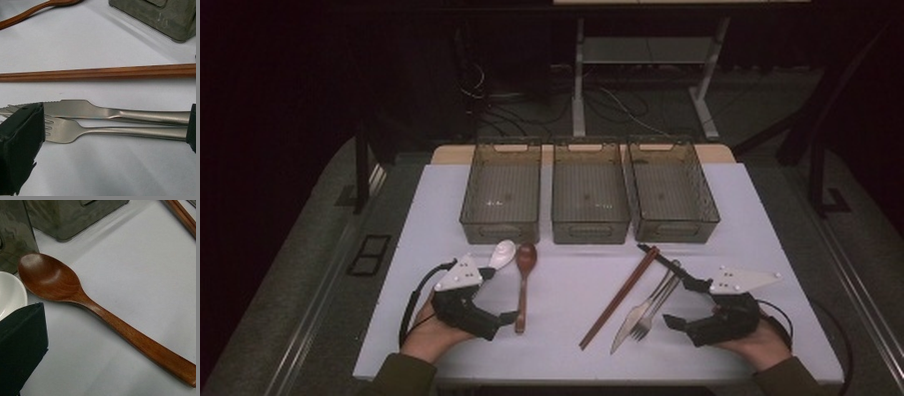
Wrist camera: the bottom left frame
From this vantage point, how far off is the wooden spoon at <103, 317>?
The camera is 6.2 in from the wooden spoon at <103, 317>.
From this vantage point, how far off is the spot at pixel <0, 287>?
The camera is 6.5 in from the spot at pixel <0, 287>.
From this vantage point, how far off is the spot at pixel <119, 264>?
The camera is 8.2 in from the spot at pixel <119, 264>.
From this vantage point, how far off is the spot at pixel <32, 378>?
The camera is 5.4 in from the spot at pixel <32, 378>.
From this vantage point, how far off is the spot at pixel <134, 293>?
The camera is 7.2 in from the spot at pixel <134, 293>.
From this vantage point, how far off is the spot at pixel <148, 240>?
The camera is 9.3 in from the spot at pixel <148, 240>.
